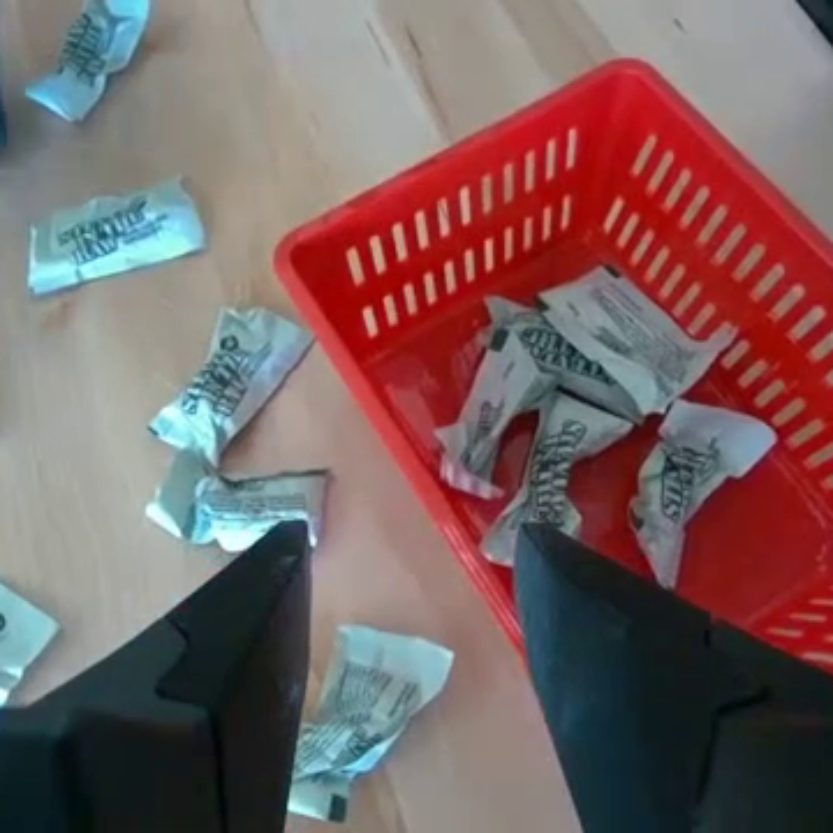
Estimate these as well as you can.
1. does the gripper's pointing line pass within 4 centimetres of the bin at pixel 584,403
nope
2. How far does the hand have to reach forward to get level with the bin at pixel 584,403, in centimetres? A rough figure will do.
11 centimetres
